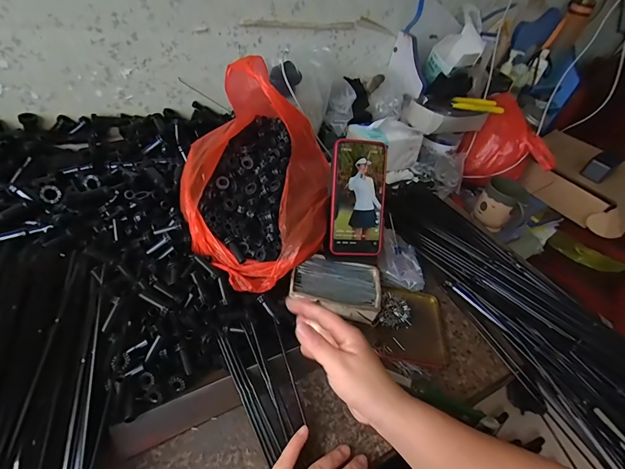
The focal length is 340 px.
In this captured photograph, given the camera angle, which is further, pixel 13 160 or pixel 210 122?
pixel 210 122

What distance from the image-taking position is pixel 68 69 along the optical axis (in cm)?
54.9

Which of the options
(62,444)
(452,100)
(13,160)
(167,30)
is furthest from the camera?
(452,100)

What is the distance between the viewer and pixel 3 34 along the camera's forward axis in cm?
48.8

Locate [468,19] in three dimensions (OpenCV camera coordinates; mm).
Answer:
(377, -518, 820)

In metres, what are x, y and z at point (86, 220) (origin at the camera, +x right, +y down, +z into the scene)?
(-0.307, -0.018, 0.460)

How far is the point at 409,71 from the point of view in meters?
0.804

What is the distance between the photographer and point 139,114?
64.9 cm

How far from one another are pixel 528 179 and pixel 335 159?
0.708 m

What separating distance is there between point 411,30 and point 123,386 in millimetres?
918

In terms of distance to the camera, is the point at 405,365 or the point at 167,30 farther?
the point at 167,30

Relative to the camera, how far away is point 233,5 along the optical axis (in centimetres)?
60.5

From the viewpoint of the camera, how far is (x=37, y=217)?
0.461 metres

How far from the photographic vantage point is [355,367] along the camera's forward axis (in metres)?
0.300

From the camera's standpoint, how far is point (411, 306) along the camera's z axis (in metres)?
0.531

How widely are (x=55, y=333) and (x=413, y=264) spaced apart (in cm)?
47.2

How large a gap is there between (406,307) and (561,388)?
22.2 centimetres

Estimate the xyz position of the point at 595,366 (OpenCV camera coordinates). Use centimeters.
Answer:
(35.8, 16.8, 43.1)

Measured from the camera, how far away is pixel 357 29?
0.754 m

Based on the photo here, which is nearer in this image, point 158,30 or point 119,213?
point 119,213

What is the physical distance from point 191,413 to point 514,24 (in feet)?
4.226

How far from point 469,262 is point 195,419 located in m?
0.440

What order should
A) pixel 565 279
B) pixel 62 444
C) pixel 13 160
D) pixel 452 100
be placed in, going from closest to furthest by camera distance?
pixel 62 444 → pixel 13 160 → pixel 452 100 → pixel 565 279
